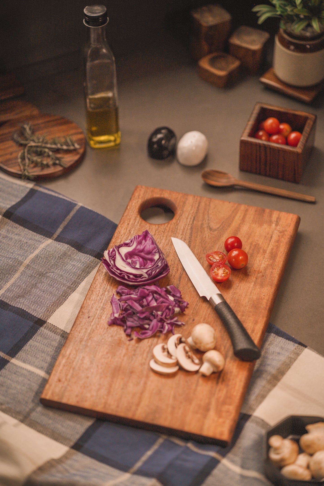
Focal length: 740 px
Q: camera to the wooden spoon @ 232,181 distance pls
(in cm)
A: Approximately 123.3 cm.
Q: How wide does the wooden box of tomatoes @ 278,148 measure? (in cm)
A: Approximately 12.8 cm.
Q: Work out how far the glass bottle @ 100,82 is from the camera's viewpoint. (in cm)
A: Approximately 122.2 cm.
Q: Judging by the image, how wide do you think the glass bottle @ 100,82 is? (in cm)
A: Approximately 5.2 cm.
